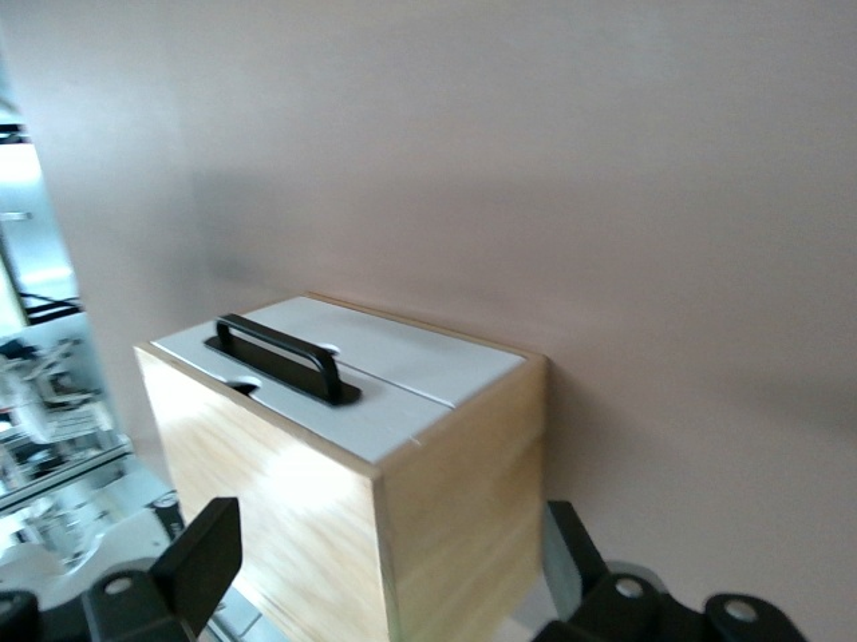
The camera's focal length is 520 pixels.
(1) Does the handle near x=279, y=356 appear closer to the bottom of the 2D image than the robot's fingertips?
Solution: no
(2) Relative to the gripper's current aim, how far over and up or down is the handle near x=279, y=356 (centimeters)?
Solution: 11.4cm to the left, 0.1cm up
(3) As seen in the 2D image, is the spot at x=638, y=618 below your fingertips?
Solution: yes
